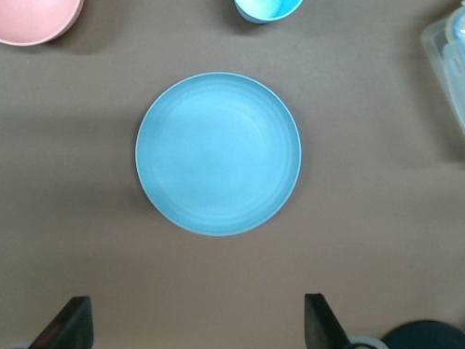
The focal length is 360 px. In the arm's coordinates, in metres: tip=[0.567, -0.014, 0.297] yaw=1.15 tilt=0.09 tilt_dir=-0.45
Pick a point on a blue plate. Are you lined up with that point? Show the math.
Blue plate: pixel (219, 147)
Where the gripper would land: (212, 166)
Offset right in the image ≈ 0.008 m
Offset up in the image ≈ 0.023 m
Image right, in the arm's axes = (cos(yaw), sin(yaw)) = (cos(1.15), sin(1.15)) = (0.408, 0.913)
Image up, in the arm's axes = (-sin(yaw), cos(yaw)) = (-0.913, 0.408)
Move = offset right × image right + offset up × image up = 0.008 × (0.408, 0.913) + 0.023 × (-0.913, 0.408) = (-0.018, 0.017) m
Target = tip + move = (0.567, -0.014) + (-0.018, 0.017) = (0.549, 0.003) m
Length of the move = √((-0.018)² + 0.017²) = 0.025 m
Lined up (within 0.02 m)? 0.025 ≥ 0.02, so no
